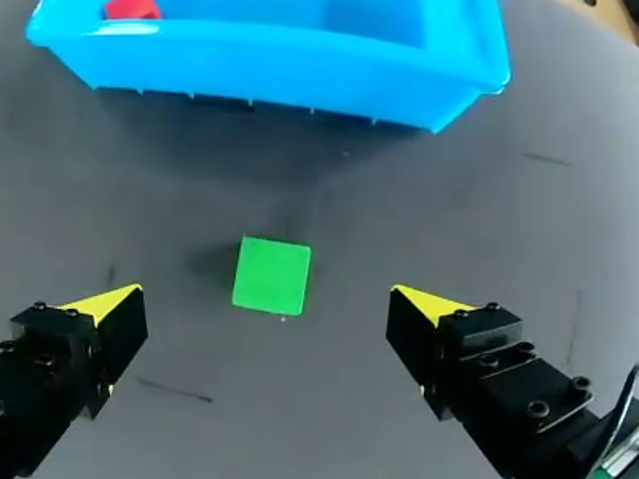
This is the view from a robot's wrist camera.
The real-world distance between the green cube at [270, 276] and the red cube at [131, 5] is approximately 17.0 centimetres.
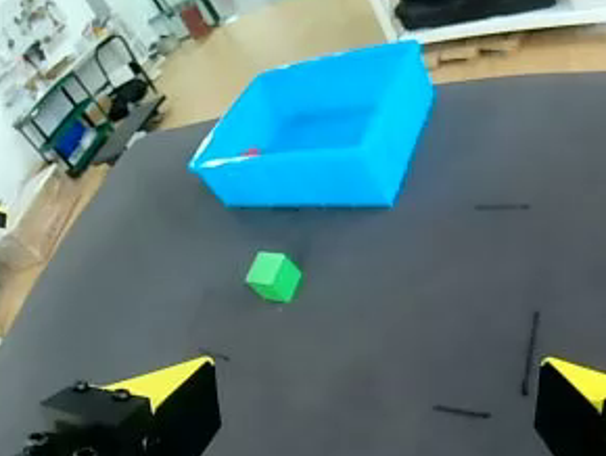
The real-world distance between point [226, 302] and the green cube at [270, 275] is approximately 7.7 centimetres.
